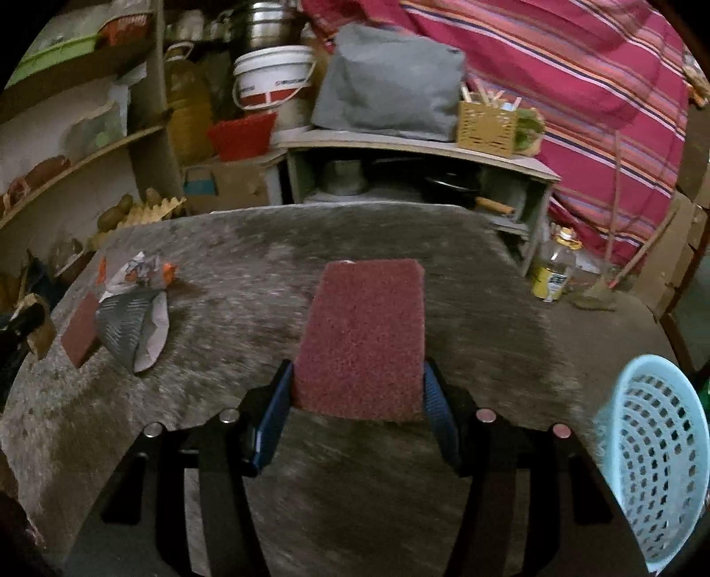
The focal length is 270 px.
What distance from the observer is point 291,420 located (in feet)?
0.55

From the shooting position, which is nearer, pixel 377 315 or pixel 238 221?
pixel 377 315

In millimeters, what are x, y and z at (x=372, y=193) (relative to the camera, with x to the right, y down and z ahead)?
(54, -319, 845)

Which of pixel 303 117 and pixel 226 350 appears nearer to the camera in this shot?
pixel 226 350

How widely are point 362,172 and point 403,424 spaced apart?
795 mm

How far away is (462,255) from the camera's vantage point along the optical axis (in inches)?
11.88

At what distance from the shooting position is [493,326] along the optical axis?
0.728 ft

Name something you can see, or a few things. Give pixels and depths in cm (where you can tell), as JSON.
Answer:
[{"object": "wrapper", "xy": [138, 271], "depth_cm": 22.2}, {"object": "low cabinet", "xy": [417, 178], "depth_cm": 76.5}, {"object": "black ribbed cup", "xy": [127, 324], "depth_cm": 18.0}, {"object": "red sheet", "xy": [80, 329]}, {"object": "table", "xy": [466, 253], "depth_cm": 30.4}, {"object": "bottle", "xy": [553, 266], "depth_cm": 83.4}]

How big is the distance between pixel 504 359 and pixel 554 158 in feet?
3.49

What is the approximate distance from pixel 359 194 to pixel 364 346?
799 mm

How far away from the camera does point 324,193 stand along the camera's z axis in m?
0.84

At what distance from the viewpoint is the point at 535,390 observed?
6.66 inches

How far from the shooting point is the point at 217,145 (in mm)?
658

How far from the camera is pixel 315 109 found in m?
0.78

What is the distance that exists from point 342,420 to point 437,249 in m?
0.23

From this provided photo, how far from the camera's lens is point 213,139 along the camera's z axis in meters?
0.65

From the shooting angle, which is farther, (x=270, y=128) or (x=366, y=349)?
(x=270, y=128)

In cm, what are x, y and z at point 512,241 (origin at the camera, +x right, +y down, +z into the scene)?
(48.4, -15.6, 73.7)
